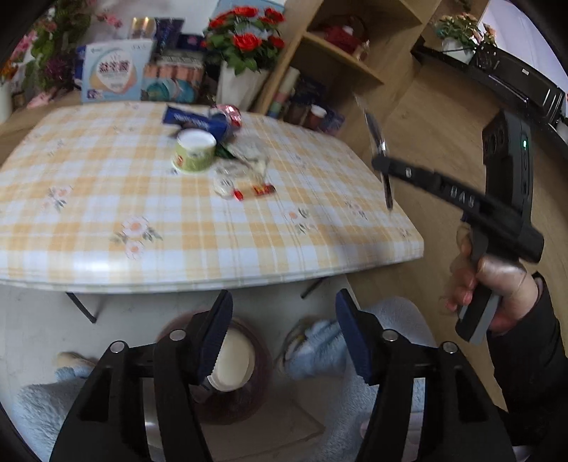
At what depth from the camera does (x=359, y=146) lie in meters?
0.916

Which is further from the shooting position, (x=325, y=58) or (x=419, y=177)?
(x=325, y=58)

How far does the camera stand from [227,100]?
633 millimetres

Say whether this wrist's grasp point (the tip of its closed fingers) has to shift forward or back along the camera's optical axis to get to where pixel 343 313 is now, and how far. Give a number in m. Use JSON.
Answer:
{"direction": "back", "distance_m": 0.027}

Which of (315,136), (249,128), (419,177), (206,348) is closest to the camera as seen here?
(206,348)

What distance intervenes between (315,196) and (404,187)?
52.4cm

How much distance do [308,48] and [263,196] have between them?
896 millimetres

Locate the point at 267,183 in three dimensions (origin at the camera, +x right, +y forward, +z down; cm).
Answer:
(-3.0, 42.1, -10.3)

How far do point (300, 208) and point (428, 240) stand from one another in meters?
0.577

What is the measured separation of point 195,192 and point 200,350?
0.312 metres

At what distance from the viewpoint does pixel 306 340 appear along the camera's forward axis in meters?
0.546

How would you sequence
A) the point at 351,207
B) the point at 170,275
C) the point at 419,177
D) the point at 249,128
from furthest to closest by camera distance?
the point at 249,128, the point at 351,207, the point at 170,275, the point at 419,177

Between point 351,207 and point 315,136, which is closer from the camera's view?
point 351,207

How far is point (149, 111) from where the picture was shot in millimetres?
456

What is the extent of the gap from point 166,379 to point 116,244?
0.250m

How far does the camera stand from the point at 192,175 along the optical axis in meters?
0.361

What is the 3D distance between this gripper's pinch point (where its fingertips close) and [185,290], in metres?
0.188

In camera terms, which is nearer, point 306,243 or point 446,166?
point 306,243

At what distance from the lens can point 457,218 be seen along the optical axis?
580 mm

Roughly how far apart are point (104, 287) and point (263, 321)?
623mm

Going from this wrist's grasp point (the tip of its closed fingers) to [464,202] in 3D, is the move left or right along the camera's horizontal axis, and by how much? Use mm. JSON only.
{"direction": "right", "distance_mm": 131}

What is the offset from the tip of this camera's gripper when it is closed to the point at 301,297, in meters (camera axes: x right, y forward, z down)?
(0.081, 0.760, 0.222)

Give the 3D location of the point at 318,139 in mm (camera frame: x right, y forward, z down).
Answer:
(135, 757, -361)

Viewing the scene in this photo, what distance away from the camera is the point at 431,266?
674 mm

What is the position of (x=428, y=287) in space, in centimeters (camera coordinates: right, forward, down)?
(55.5, 68.0, 19.5)

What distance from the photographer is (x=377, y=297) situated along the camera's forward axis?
2.947ft

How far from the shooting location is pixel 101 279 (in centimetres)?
19.9
